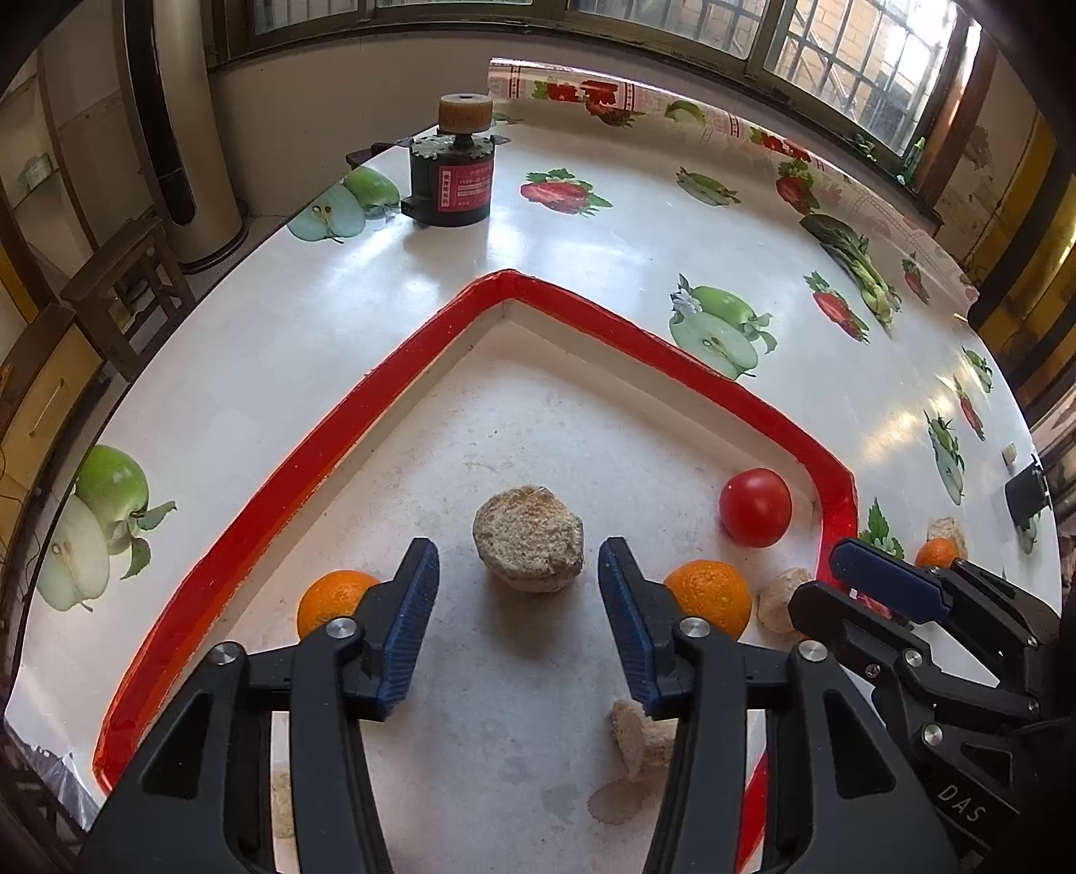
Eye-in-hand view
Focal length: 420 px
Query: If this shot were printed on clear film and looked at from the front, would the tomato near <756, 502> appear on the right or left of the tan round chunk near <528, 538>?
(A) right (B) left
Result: A
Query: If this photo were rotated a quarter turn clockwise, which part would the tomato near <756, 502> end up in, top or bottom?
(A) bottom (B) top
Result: A
